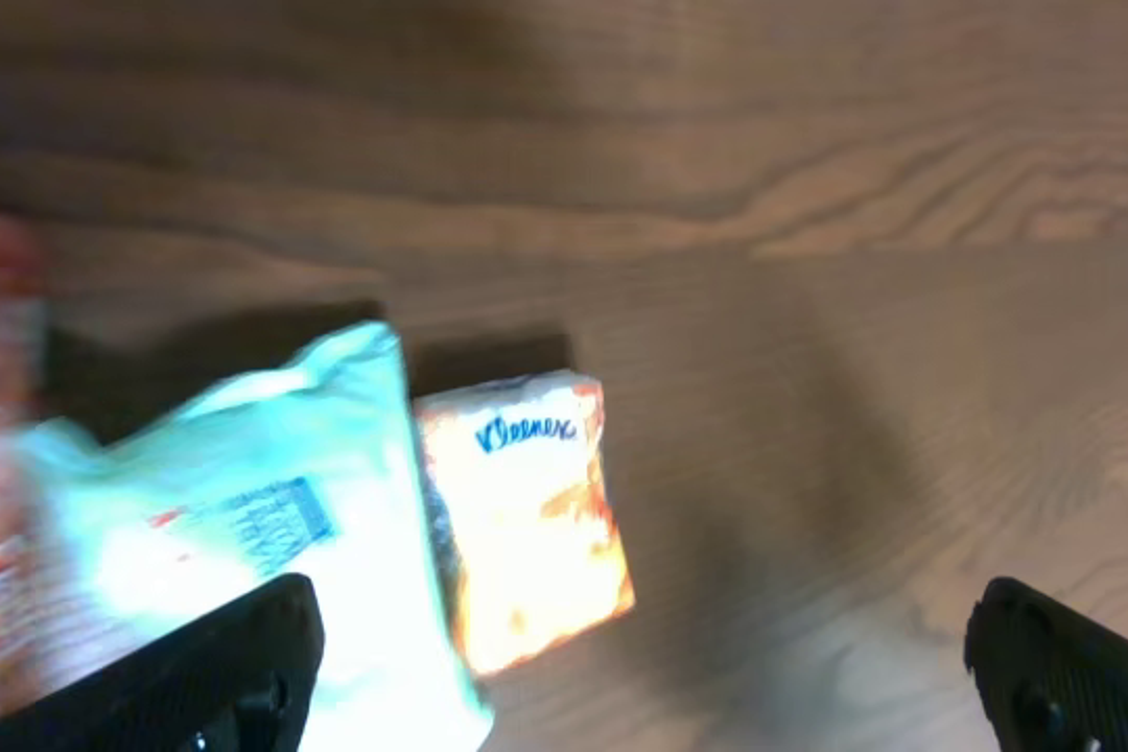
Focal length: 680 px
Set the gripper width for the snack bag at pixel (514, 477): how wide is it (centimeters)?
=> roughly 4.5 cm
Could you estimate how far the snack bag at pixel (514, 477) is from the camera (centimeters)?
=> Its depth is about 17.6 cm.
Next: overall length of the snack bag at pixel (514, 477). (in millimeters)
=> I'd guess 74 mm.
